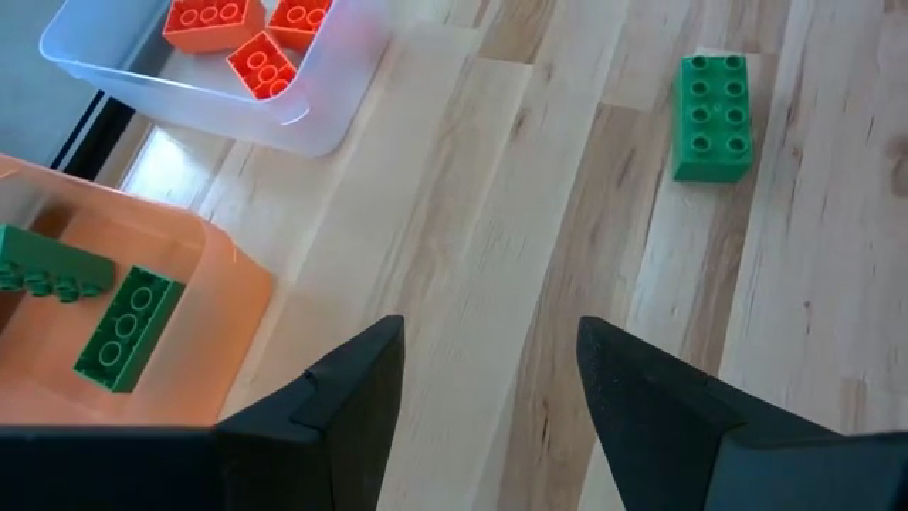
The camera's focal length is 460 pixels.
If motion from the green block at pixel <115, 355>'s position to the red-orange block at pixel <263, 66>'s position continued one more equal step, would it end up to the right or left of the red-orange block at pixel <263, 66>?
right
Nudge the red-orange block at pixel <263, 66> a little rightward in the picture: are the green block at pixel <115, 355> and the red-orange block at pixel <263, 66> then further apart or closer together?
further apart
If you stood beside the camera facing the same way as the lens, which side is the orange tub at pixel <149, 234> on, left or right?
left
